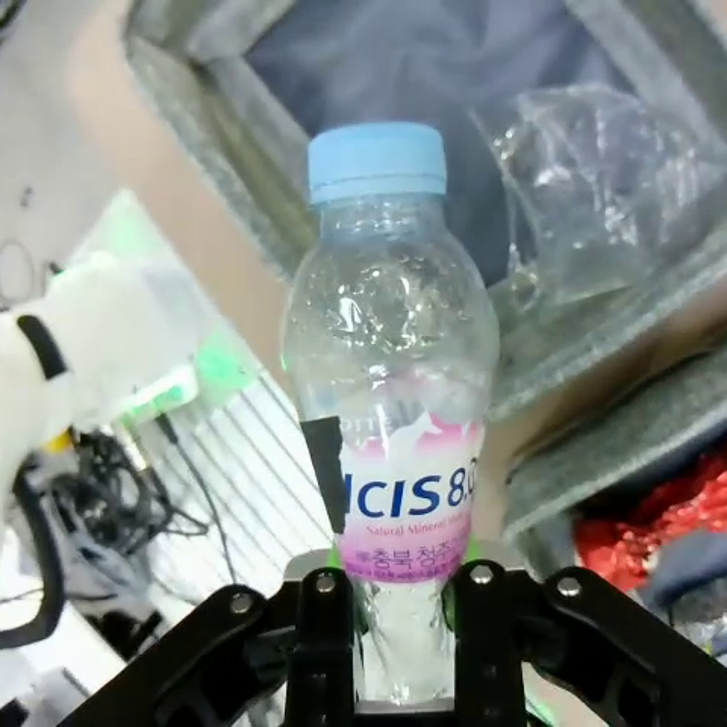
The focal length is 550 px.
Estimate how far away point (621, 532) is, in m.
0.284
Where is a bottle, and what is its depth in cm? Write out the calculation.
Location: (388, 326)
Edge pixels: (295, 398), (484, 424)
Apparent size = sqrt((484 - 295)**2 + (424 - 398)**2) = 191 px
Real size ~ 3.6 cm
Depth = focal length * real size / apparent size = 550 * 3.6 / 191 = 10.4 cm
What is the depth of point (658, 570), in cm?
33.0
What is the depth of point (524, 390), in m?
0.232
